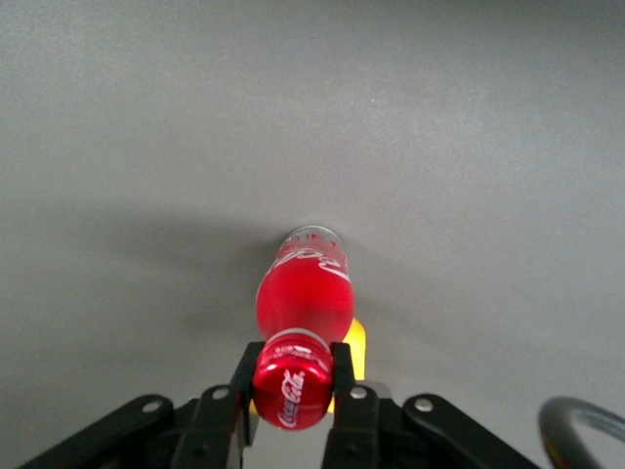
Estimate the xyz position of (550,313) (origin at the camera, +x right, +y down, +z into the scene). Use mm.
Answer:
(191, 64, 305)

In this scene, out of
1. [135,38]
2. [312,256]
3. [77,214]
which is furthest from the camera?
[77,214]

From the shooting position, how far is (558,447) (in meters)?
0.33

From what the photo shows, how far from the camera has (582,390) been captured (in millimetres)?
318

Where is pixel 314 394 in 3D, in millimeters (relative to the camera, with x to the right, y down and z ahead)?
(-1, 50, 117)

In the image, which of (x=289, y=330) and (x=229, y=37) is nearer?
(x=289, y=330)

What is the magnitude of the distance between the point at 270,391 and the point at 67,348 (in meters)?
0.28

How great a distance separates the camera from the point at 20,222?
11.40 inches

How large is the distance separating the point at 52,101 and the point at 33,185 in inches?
2.56

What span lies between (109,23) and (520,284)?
1.198 feet

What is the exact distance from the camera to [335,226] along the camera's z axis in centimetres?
29.1

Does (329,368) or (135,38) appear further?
(135,38)

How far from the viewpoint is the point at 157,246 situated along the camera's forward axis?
0.29m

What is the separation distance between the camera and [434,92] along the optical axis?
0.27m

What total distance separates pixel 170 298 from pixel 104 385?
0.10 meters

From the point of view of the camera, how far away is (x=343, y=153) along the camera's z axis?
0.921 ft

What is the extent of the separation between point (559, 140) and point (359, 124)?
0.493 ft

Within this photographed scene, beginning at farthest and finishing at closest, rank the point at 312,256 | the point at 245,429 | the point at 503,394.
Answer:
the point at 503,394
the point at 312,256
the point at 245,429

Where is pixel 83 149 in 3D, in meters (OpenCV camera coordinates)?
(-0.175, -0.064, 0.279)

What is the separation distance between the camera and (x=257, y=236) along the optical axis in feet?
0.96

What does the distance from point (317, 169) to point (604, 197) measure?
0.22 meters

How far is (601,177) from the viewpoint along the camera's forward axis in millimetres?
285

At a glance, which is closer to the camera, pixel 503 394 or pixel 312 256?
pixel 312 256
